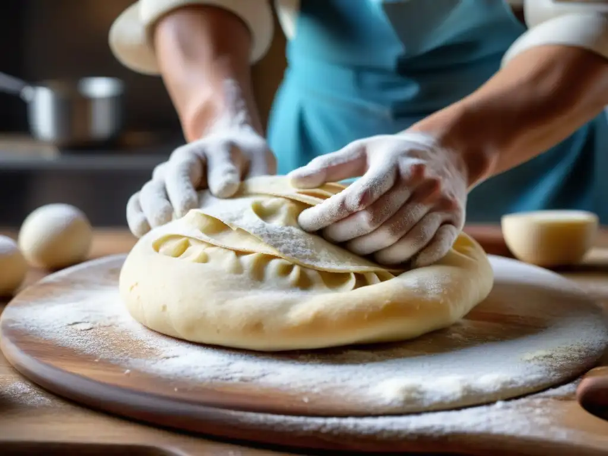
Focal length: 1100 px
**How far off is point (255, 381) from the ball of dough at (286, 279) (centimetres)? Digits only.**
10.7

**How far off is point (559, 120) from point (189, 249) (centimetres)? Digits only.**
38.4

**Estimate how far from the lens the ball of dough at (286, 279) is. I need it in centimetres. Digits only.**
80.9

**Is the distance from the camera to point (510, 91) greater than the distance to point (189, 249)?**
Yes

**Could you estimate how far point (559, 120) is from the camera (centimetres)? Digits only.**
101.6

